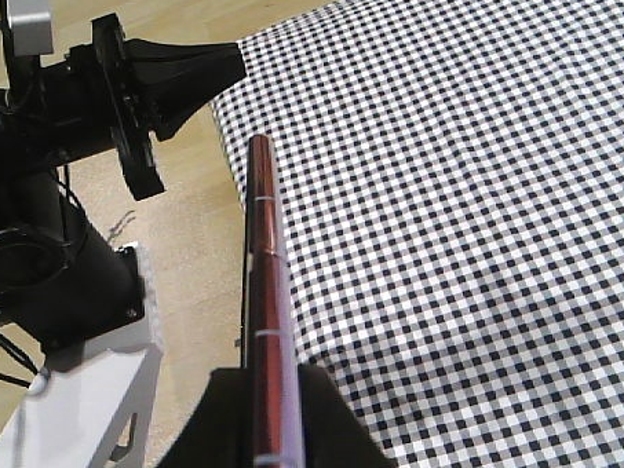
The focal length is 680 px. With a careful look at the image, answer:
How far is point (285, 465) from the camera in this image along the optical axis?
88mm

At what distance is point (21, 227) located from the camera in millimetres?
437

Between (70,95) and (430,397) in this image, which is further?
(430,397)

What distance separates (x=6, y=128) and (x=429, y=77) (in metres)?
0.76

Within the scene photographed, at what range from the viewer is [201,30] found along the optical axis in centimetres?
208.8

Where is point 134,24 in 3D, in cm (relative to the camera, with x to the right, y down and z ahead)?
(-57.6, -68.2, 220.6)

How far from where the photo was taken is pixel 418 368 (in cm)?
78.2

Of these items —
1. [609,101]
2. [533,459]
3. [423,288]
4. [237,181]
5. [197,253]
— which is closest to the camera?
[533,459]

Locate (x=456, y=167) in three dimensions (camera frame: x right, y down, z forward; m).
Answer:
(0.192, -0.089, 0.930)

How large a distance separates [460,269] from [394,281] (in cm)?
8.0

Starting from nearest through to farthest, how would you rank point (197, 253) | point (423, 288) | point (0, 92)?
point (0, 92)
point (423, 288)
point (197, 253)

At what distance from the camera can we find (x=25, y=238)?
1.439ft

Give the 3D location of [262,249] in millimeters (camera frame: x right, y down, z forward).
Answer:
(-10, 3, 141)

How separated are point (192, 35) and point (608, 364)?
1.69 metres

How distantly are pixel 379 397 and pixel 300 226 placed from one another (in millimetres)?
271

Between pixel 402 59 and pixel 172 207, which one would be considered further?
pixel 172 207

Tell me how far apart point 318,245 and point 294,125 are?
0.767 ft

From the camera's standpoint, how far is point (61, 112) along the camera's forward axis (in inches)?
16.71

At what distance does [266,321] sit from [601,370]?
700 mm

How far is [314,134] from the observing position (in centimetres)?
103.1

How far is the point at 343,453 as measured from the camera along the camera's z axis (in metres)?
0.09

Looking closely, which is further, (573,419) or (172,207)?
(172,207)

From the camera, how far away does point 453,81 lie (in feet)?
3.35
